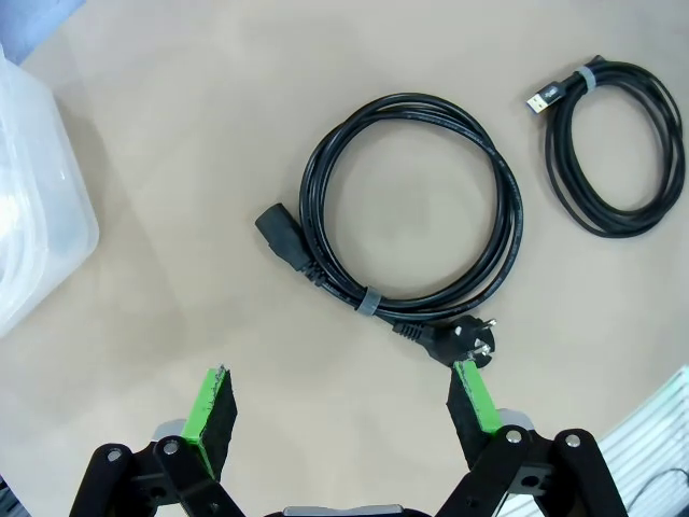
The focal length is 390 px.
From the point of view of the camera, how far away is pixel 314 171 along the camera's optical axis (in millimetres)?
249

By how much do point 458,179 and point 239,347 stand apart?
0.199 meters

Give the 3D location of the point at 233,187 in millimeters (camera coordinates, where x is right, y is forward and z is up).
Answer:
(-78, 264, 54)

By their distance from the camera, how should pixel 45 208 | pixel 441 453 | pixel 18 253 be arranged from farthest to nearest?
pixel 441 453 → pixel 45 208 → pixel 18 253

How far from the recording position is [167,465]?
81 mm

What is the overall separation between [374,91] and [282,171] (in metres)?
0.087

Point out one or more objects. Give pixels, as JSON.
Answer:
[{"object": "thinner USB cable", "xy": [560, 162]}, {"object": "clear plastic bin", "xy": [32, 215]}, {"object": "power cord", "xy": [369, 303]}]

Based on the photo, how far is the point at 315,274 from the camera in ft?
0.835

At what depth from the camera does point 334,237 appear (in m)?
0.268

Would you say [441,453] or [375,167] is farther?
[441,453]

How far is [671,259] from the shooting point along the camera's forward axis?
0.268 m

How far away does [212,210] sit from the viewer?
0.266 m

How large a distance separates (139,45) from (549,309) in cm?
39.0

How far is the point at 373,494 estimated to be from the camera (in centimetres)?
29.1

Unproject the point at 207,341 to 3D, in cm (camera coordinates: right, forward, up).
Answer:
(-10.2, 27.6, -5.7)

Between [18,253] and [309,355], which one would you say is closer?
[18,253]

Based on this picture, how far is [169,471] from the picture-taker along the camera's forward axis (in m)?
0.080

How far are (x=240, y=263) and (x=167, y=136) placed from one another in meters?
0.112
